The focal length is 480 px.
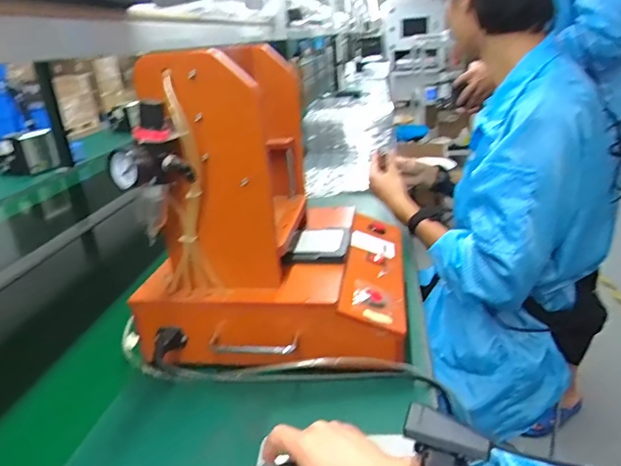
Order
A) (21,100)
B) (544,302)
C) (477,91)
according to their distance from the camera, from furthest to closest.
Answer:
(21,100), (477,91), (544,302)

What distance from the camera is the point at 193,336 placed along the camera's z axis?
61.9cm

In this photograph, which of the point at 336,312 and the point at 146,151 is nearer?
the point at 146,151

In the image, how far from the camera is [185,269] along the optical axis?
58.5cm

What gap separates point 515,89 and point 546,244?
264 mm

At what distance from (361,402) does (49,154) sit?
66.02 inches

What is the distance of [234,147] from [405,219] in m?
0.485

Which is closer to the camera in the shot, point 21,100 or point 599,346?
point 599,346

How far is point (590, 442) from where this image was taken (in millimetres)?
1741

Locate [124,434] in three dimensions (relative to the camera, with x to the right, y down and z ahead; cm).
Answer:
(-19.3, 20.9, 49.2)

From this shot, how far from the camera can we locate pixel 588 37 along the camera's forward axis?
88.8 cm

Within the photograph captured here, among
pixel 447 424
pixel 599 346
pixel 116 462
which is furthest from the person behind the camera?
pixel 599 346

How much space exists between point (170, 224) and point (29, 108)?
5.071 feet

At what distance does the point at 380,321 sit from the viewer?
576 millimetres

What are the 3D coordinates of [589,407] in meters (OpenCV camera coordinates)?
(0.991, 0.620, 1.687)

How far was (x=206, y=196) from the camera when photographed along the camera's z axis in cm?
55.8

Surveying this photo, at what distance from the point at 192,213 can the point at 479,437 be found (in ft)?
1.248

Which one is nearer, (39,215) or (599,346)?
(599,346)

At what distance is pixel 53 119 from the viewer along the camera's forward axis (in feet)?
5.644

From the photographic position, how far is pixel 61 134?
5.749 feet

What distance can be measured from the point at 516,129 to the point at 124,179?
57.1 centimetres

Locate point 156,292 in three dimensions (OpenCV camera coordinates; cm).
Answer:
(-19.6, 7.6, 60.8)

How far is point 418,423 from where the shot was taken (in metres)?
0.406
